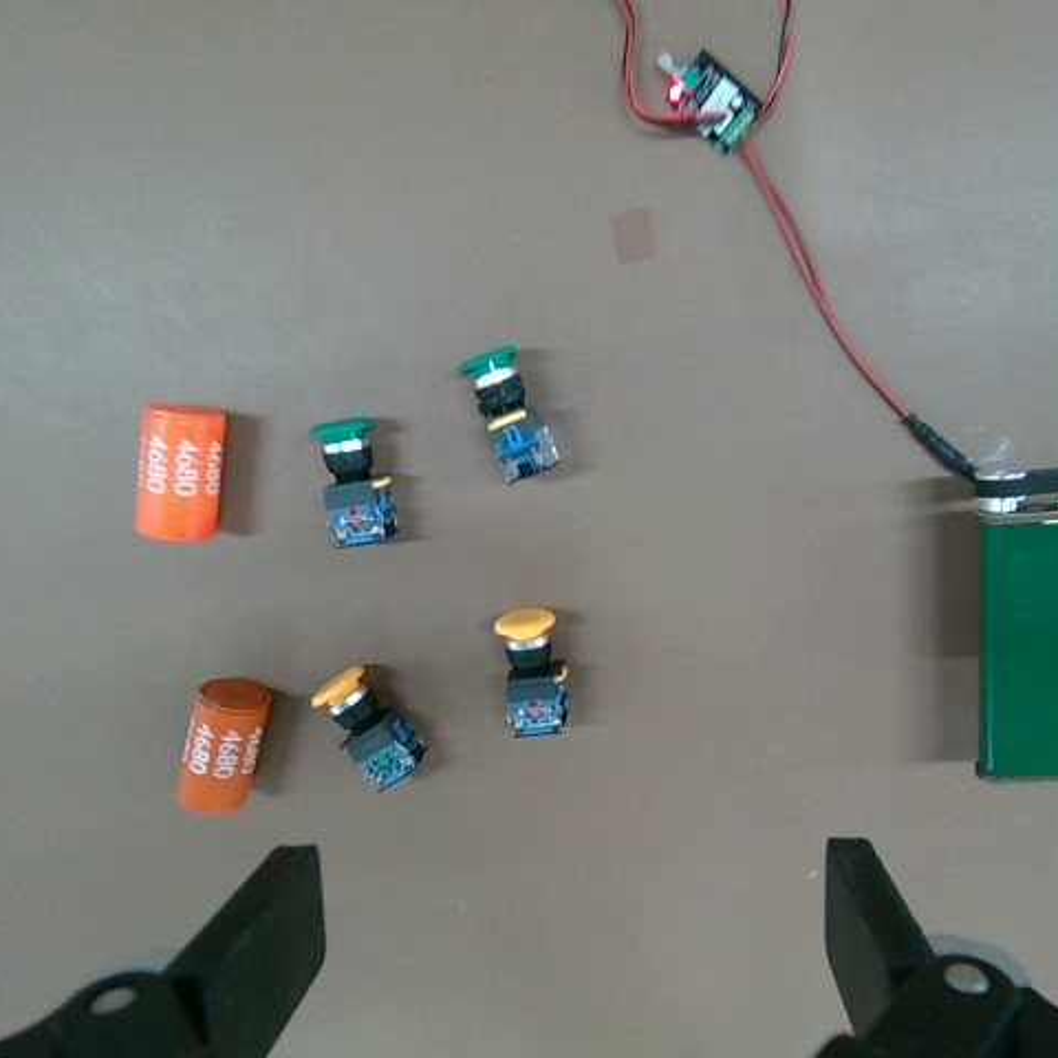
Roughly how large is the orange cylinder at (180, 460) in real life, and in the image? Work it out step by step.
Physical size ≈ 8.3 cm
Endpoints: (173, 541), (185, 407)
Size in pixels = √((185 - 173)² + (541 - 407)²) = 135 px
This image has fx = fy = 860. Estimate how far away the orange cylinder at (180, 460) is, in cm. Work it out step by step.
Depth = focal length · physical size / size in pixels = 860 · 8.3 / 135 = 52.9 cm
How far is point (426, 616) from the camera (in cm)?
57.0
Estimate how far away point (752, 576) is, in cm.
54.9
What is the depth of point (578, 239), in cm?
51.7
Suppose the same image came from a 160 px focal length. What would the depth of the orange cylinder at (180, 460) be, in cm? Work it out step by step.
Depth = focal length · physical size / size in pixels = 160 · 8.3 / 135 = 9.8 cm
